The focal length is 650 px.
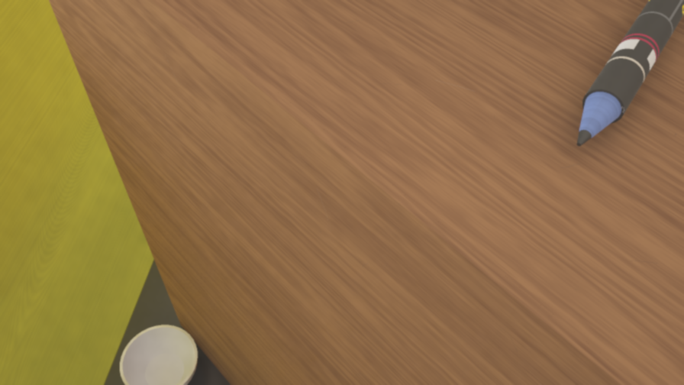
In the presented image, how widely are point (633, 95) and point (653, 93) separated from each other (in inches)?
0.81

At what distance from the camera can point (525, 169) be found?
23.2 centimetres

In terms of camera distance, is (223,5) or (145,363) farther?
(145,363)

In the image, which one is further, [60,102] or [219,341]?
[60,102]

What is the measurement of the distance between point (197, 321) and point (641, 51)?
548mm

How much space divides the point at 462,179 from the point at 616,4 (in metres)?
0.13

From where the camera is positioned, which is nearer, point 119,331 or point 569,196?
point 569,196

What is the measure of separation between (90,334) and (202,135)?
2.646 feet

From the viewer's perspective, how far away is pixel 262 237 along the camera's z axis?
0.36 m

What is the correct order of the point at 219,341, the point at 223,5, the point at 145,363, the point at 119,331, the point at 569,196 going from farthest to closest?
the point at 119,331
the point at 145,363
the point at 219,341
the point at 223,5
the point at 569,196

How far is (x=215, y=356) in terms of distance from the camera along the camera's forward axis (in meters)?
0.72

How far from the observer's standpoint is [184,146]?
0.38 meters

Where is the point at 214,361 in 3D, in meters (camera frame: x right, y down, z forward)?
(-0.148, 0.195, 0.751)

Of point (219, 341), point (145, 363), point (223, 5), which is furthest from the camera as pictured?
point (145, 363)

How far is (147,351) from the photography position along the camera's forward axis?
762mm

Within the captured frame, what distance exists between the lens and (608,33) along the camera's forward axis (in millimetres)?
281

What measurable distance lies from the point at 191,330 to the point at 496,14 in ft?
1.89

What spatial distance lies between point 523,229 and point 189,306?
0.52m

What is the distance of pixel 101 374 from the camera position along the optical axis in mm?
1092

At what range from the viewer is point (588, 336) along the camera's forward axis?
0.19m

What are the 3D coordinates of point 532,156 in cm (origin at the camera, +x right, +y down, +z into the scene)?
(6.9, -1.3, 23.6)

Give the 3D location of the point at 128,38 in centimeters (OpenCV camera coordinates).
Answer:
(-11.4, -8.2, 34.9)

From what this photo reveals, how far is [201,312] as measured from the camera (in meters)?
0.64
